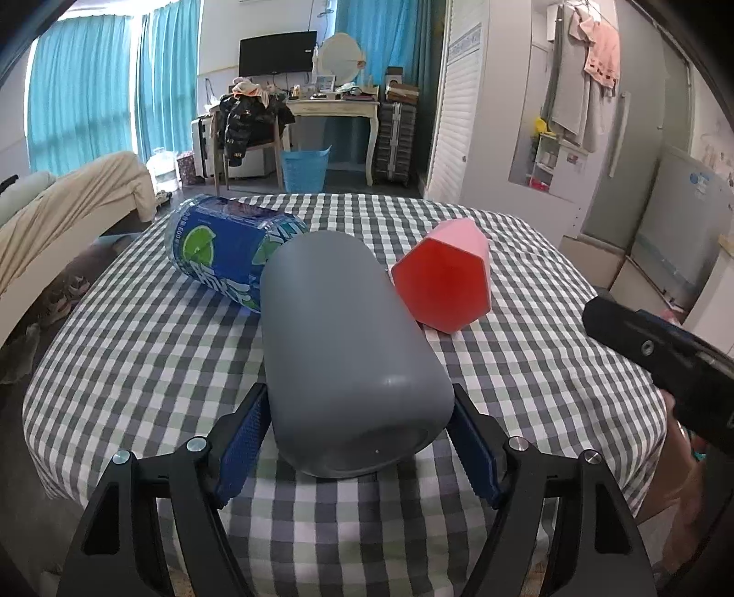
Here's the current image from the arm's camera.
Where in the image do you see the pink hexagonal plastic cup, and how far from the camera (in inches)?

<442, 275>, 6 inches

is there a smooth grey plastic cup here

Yep.

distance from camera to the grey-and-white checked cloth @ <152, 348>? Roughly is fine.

6 inches.

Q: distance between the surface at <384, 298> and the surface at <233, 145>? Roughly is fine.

66 inches.

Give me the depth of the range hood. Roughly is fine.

Not in the image.

